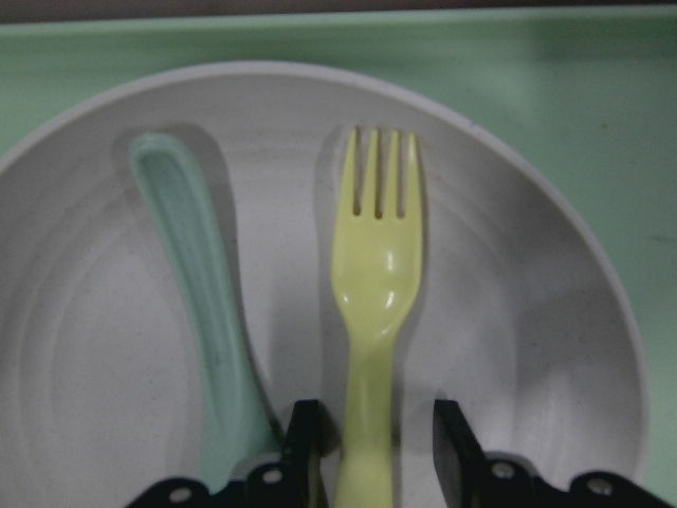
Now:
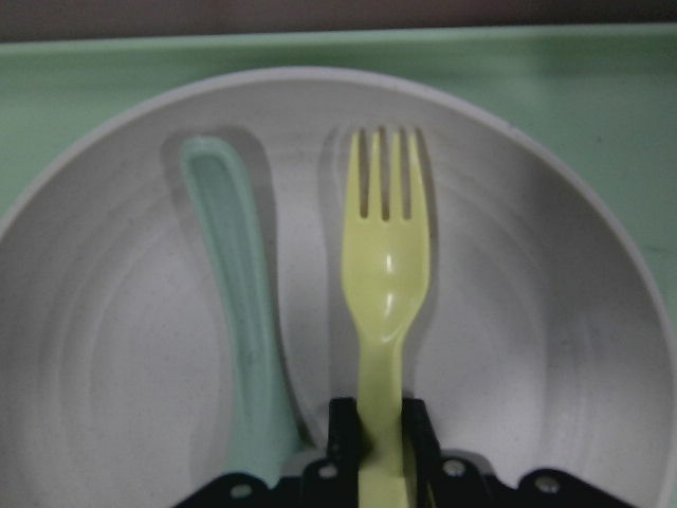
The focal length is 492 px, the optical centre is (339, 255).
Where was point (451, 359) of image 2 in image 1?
[419, 360]
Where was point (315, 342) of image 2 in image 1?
[281, 342]
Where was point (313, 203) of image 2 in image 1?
[278, 201]
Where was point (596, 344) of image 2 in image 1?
[565, 346]
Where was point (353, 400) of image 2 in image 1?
[319, 402]
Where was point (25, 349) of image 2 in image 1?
out of view
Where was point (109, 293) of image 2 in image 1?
[68, 292]
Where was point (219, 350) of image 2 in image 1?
[183, 351]
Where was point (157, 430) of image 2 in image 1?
[120, 431]
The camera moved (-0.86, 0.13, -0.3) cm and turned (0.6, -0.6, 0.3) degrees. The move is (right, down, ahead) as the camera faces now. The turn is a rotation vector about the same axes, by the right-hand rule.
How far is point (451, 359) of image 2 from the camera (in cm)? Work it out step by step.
In image 1: (419, 360)
Lens distortion: small
Without the rotation = (419, 360) rotated by (-0.6, 0.6, -0.3) degrees = (425, 365)
Parallax in x = 425 - 451 = -26 px
Pixels from centre = 425 - 339 = 86 px
Depth = (focal length * move right - pixels from centre * move ahead) / parallax = (492 * (-0.86) - 86 * (-0.3)) / (-26) = (-423.12 - (-25.8)) / (-26) = -397.32 / (-26) = 15.3 cm
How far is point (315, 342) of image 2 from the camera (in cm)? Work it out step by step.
In image 1: (281, 342)
Lens distortion: small
Without the rotation = (281, 342) rotated by (-0.6, 0.6, -0.3) degrees = (287, 348)
Parallax in x = 287 - 315 = -28 px
Pixels from centre = 287 - 339 = -52 px
Depth = (focal length * move right - pixels from centre * move ahead) / parallax = (492 * (-0.86) - (-52) * (-0.3)) / (-28) = (-423.12 - 15.6) / (-28) = -438.72 / (-28) = 15.7 cm
